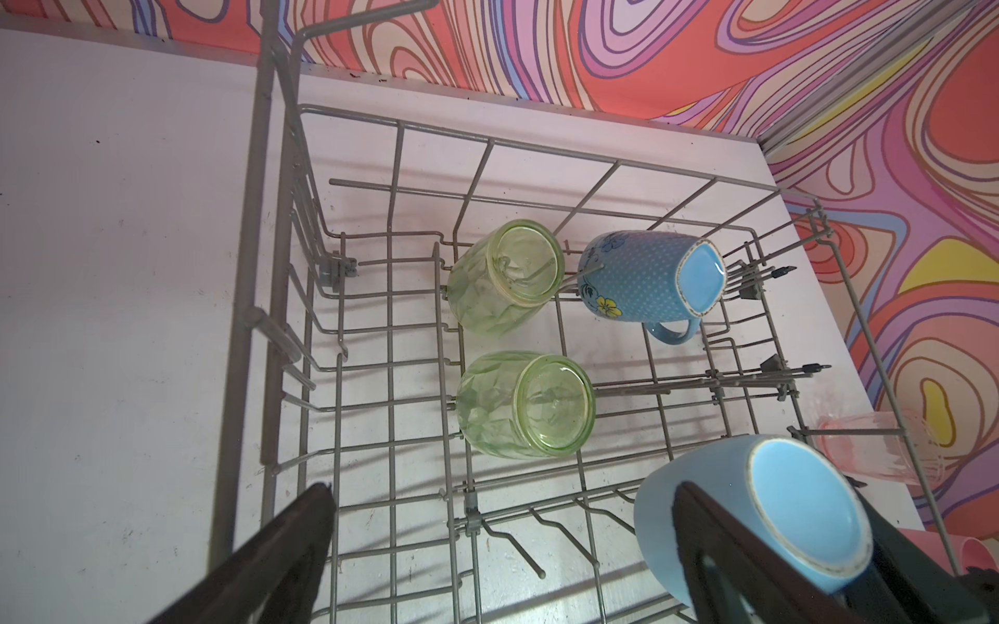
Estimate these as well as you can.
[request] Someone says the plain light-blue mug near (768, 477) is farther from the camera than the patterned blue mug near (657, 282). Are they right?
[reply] no
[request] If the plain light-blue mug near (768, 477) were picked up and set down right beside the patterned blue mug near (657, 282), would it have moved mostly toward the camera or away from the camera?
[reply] away from the camera
